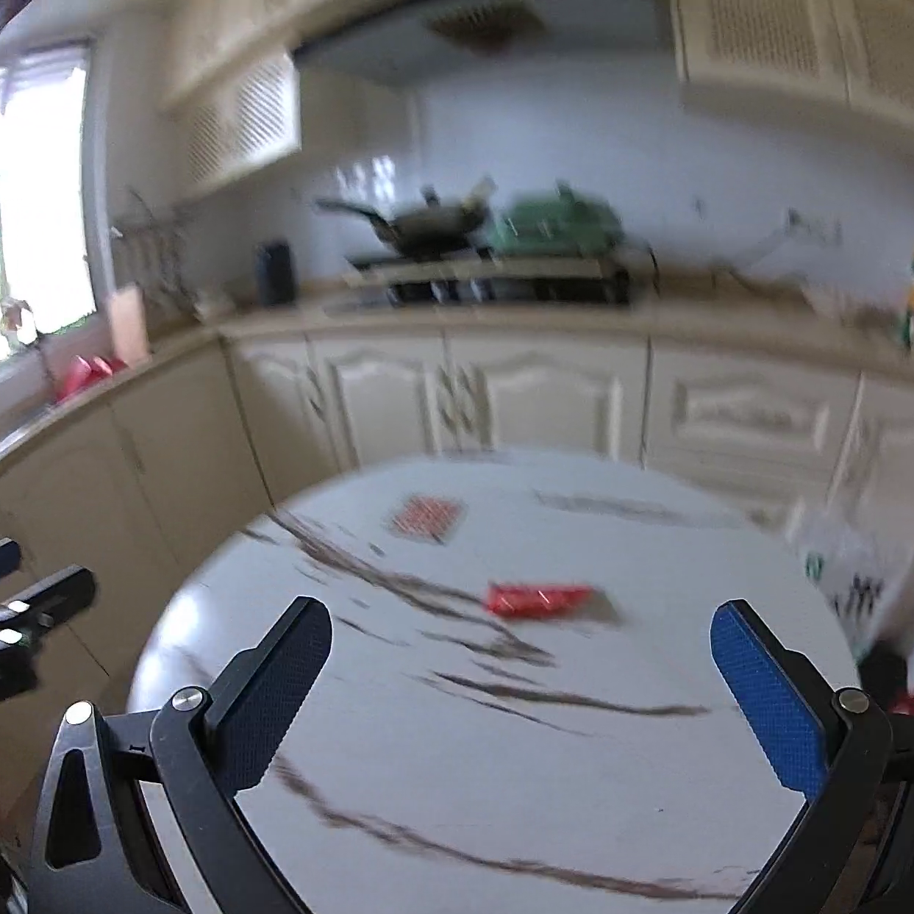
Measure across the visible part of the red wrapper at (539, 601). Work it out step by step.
Actual span ≈ 6.8 cm
Edges: (486, 600), (583, 602)
Span in the image = √((583 − 486)² + (602 − 600)²) = 97 px
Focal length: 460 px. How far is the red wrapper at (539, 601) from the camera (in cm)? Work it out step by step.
Distance = focal length × actual span ÷ span in the image = 460 × 6.8 ÷ 97 = 32.2 cm
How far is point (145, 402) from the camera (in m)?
0.860
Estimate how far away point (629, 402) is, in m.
0.779
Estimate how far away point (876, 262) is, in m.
0.816
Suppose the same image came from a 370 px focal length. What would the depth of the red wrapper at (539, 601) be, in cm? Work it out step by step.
Distance = focal length × actual span ÷ span in the image = 370 × 6.8 ÷ 97 = 25.9 cm
